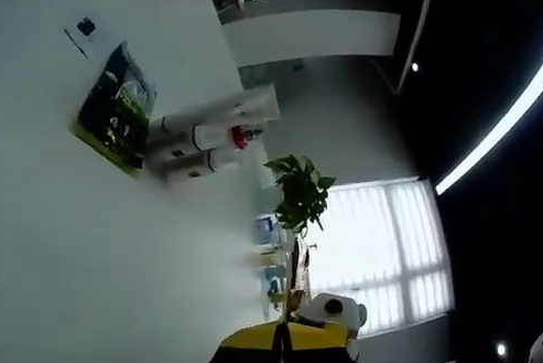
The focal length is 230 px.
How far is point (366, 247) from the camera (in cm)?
239.5
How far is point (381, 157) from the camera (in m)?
2.605
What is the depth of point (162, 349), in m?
0.235
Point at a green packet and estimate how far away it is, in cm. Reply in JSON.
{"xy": [110, 124], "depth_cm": 19.4}
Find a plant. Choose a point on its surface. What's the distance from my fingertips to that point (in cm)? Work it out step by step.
Where the fingertips would meet: at (274, 306), depth: about 12.4 cm
Plant: at (304, 188), depth: about 106.6 cm
Ahead = object depth - fingertip depth = 106.6 - 12.4 = 94.2 cm
Right of the fingertips: about 11.9 cm
Down from the fingertips: about -18.3 cm
Total distance = sqrt(ahead^2 + right^2 + down^2) = sqrt(94.2^2 + 11.9^2 + (-18.3)^2) = 96.7 cm
